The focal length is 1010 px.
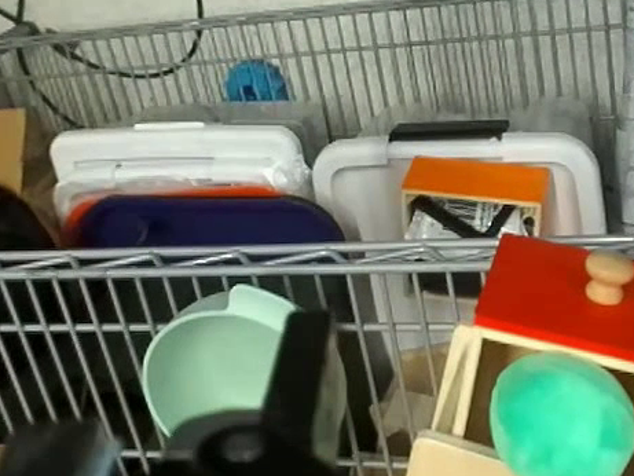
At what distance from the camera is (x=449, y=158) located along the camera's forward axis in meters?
0.95

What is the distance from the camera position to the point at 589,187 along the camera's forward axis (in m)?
0.93

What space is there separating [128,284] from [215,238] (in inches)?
14.58

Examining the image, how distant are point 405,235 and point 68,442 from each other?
0.85m

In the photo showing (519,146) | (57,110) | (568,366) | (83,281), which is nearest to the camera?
(568,366)

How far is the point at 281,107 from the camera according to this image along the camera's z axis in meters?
1.25

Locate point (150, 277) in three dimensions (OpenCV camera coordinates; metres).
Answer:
(-0.099, 0.024, 0.629)

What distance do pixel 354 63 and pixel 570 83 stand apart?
0.27 metres

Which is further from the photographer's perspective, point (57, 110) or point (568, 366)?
point (57, 110)

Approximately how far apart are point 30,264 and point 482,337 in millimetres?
334

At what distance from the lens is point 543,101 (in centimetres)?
116.9

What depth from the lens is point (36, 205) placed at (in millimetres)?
1120

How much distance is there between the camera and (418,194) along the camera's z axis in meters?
0.94

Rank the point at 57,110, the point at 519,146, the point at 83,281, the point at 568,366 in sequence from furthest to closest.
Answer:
the point at 57,110 → the point at 519,146 → the point at 83,281 → the point at 568,366

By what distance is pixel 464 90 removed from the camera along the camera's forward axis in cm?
121.8

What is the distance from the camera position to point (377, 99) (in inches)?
49.91

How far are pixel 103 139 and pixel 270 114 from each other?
22.2 centimetres

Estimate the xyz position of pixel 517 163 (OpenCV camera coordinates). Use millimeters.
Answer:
(190, -71, 936)

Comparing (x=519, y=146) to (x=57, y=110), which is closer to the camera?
(x=519, y=146)

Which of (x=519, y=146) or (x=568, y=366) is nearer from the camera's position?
(x=568, y=366)

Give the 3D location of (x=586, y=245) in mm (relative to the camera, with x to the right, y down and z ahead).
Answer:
(146, 4, 531)

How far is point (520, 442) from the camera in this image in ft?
1.39

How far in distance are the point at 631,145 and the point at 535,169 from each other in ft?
0.54
